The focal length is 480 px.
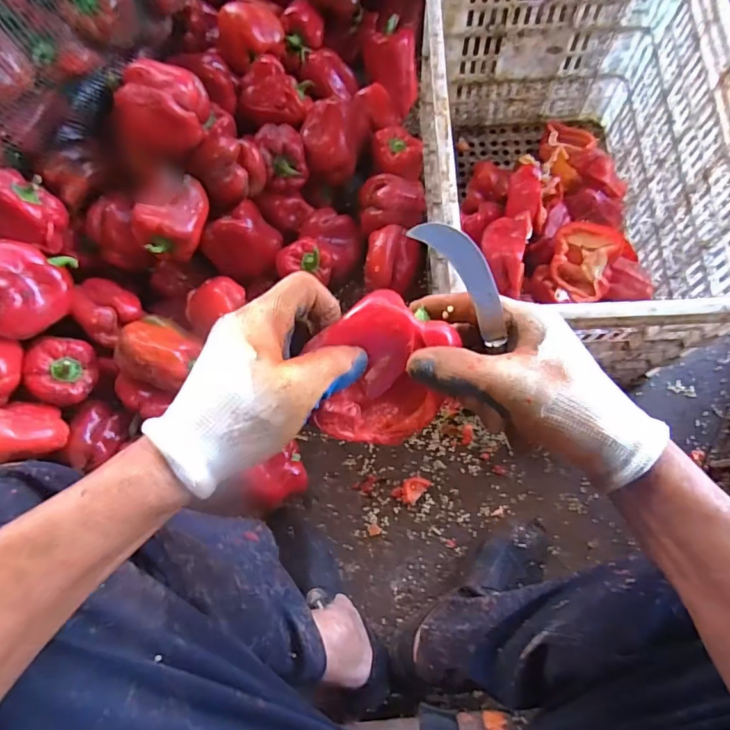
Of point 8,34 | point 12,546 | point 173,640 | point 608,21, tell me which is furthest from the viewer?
point 608,21

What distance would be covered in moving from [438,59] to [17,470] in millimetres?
577

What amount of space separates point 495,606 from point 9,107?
846 millimetres

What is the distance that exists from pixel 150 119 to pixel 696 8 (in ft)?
2.208

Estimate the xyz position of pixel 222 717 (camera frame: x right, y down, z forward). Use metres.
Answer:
(-0.100, 0.250, 0.329)

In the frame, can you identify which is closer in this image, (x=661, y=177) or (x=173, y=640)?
(x=173, y=640)

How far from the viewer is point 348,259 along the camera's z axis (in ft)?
2.467

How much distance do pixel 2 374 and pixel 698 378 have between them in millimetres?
956

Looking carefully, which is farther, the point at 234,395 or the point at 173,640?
the point at 173,640

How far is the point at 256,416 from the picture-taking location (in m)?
0.257

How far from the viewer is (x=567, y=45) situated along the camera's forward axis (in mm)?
730

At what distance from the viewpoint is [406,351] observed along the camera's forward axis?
31.4 cm

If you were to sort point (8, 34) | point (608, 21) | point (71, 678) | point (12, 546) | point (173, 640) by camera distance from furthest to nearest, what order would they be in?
point (608, 21), point (8, 34), point (173, 640), point (71, 678), point (12, 546)

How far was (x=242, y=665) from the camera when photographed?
0.360 metres

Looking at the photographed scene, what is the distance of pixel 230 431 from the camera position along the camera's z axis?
255 mm

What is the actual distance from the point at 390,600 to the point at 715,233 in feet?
2.026

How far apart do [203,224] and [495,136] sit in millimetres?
524

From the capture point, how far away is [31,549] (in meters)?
0.227

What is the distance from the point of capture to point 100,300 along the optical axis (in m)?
0.683

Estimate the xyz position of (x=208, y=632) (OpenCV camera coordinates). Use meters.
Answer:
(-0.119, 0.207, 0.362)

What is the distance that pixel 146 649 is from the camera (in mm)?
326

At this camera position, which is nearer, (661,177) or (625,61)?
(661,177)

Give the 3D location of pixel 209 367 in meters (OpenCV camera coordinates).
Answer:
(-0.088, 0.003, 0.280)
